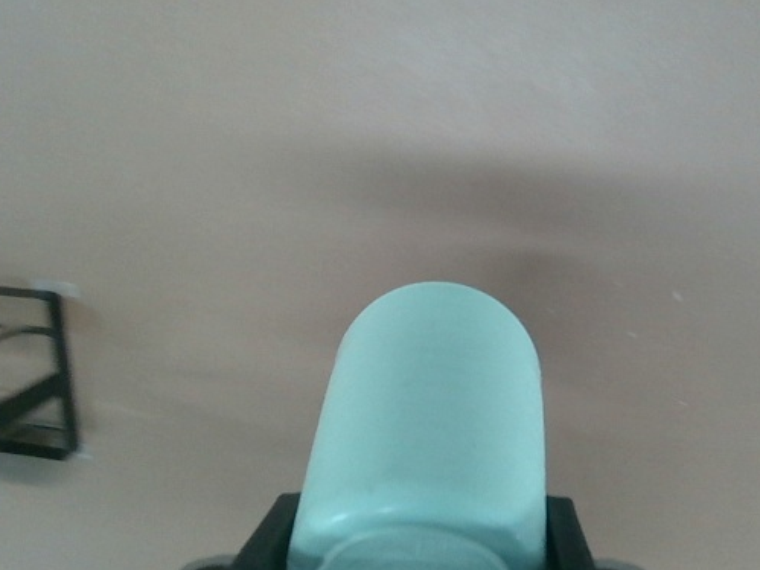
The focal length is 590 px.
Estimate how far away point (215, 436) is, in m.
0.446
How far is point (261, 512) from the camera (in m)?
0.466
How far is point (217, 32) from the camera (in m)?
0.355
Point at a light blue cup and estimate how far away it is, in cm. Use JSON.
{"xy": [419, 547], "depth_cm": 12.0}
